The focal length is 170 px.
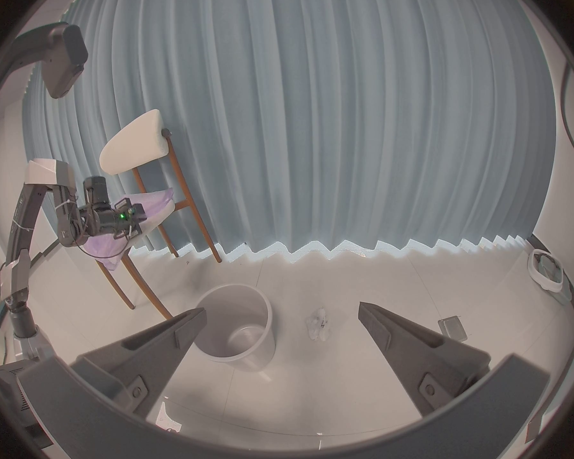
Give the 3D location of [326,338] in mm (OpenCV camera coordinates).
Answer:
(135, 370, 497)

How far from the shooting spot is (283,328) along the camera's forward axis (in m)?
0.544

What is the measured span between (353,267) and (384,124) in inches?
24.85

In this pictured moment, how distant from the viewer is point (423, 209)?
27.43 inches

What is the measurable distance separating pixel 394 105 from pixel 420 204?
1.584ft

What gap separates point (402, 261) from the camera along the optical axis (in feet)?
2.464

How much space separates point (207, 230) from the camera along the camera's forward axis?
82.7 cm

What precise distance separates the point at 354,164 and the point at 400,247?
53.8 cm

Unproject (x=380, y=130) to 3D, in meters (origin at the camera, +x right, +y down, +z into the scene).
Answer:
(0.359, -0.375, 0.527)

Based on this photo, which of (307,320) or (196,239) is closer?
(307,320)

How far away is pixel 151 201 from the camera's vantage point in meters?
0.524

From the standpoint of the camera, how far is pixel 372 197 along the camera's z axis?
0.689 metres

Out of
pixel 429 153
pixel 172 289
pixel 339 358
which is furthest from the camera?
pixel 172 289

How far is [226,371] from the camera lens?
40.8 centimetres

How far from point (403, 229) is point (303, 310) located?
2.135ft

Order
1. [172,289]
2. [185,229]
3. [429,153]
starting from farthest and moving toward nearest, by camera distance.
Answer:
[185,229] → [172,289] → [429,153]

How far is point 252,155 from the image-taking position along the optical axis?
656 mm

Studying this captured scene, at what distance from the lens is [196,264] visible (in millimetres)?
858

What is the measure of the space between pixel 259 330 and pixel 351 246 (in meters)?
0.632

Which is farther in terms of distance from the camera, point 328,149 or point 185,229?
point 185,229

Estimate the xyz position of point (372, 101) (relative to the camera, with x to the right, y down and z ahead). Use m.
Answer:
(0.312, -0.465, 0.470)

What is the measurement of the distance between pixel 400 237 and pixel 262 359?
84.7cm
